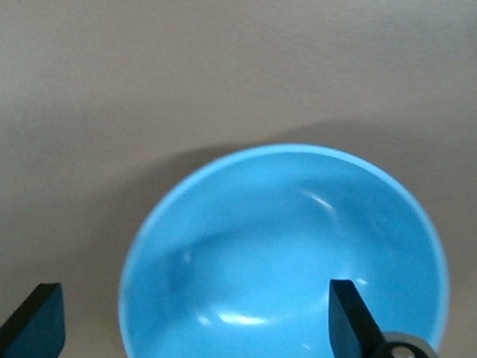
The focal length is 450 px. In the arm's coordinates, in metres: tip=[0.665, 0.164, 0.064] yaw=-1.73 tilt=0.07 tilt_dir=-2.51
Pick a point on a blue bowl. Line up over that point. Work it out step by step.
Blue bowl: pixel (235, 257)
Where the gripper would land: (199, 235)
Gap right in the picture ≈ 0.017 m
Gap up in the picture ≈ -0.013 m
Picture right, in the arm's axes = (cos(yaw), sin(yaw)) = (cos(-1.73), sin(-1.73)) = (-0.159, -0.987)
Picture up, in the arm's axes = (-sin(yaw), cos(yaw)) = (0.987, -0.159)
Move = gap right · picture right + gap up · picture up = 0.017 · (-0.159, -0.987) + (-0.013) · (0.987, -0.159) = (-0.016, -0.015) m
Target = tip + move = (0.665, 0.164) + (-0.016, -0.015) = (0.649, 0.149) m
Length of the move = √((-0.016)² + (-0.015)²) = 0.022 m
Lined up to begin with (within 0.02 m)? 0.022 ≥ 0.02, so no
